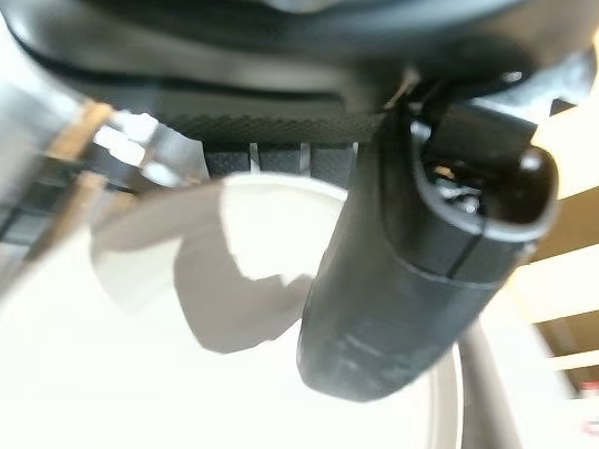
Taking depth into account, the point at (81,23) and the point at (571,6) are 65 mm apart.
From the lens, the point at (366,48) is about 48 mm away.
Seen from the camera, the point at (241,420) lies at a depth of 123 mm.
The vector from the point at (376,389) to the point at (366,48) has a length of 71 mm.
